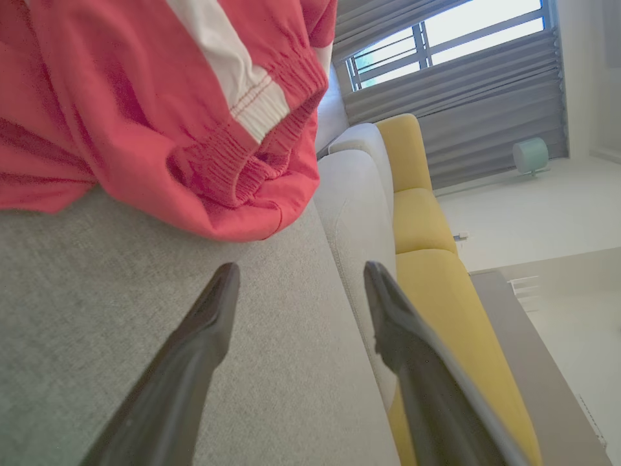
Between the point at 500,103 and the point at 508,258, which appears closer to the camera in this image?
the point at 508,258

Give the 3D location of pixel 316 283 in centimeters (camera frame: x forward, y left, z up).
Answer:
(33.5, -0.6, -5.4)

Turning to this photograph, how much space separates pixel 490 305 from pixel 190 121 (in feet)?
6.032

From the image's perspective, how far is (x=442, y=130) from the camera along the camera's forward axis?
3.465 metres

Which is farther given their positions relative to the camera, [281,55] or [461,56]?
[461,56]

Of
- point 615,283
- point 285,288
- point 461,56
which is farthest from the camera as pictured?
point 461,56

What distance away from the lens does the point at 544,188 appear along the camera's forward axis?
9.149 feet

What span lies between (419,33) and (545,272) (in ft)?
8.926

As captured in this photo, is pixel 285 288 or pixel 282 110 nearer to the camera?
pixel 282 110

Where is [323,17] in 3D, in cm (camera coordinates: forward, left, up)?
(18.9, -0.8, 12.7)

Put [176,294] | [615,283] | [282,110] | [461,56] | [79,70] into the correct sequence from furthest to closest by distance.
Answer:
[461,56]
[615,283]
[176,294]
[282,110]
[79,70]

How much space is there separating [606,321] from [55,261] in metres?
2.287

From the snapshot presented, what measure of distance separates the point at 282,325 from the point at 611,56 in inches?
159.34

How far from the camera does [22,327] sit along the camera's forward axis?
3.82 inches

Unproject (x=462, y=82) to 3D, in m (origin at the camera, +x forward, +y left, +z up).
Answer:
(3.279, -1.543, 1.527)

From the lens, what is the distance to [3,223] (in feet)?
0.323

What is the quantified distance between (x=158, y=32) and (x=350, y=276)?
0.586 metres

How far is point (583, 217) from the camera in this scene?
6.978 feet

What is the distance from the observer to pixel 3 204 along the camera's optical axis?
0.311 ft

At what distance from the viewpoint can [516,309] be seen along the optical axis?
5.085ft

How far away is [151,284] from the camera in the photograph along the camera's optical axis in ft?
0.474

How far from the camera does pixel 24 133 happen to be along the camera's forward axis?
0.097 metres

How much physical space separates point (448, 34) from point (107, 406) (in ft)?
13.345
